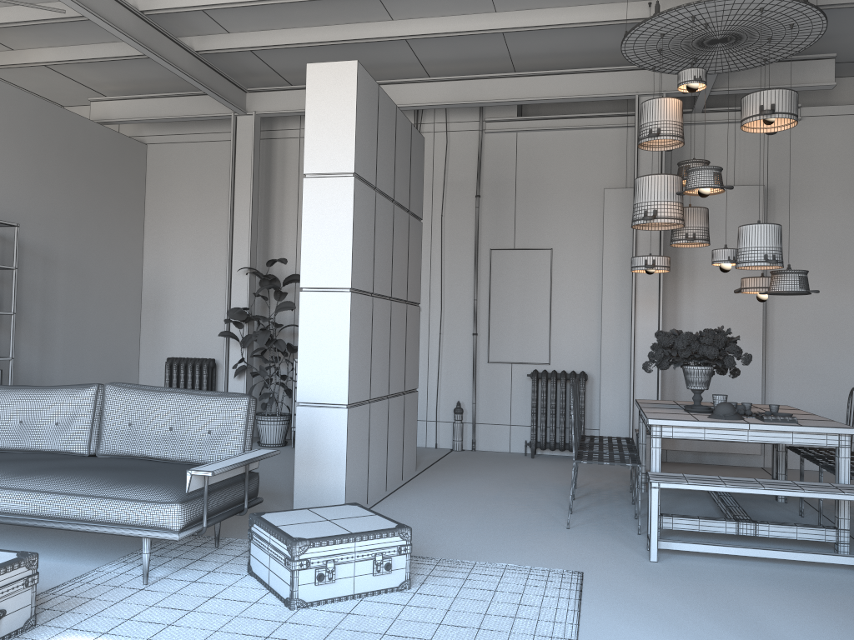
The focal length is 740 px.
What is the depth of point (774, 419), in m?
4.840
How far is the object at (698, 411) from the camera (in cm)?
537.6
